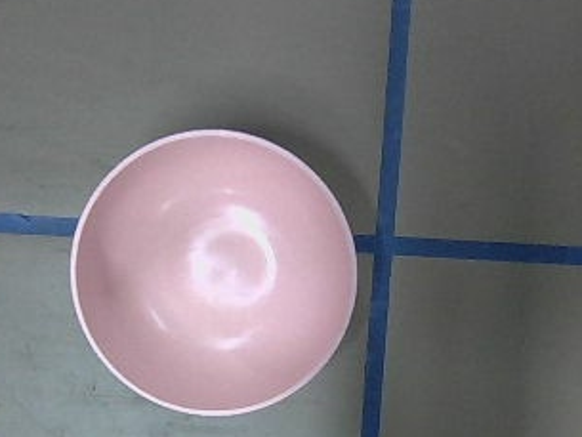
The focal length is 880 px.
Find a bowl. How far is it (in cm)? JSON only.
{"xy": [210, 262], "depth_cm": 46.2}
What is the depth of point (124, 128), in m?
0.458
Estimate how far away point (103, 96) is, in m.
0.455
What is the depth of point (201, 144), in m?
0.413
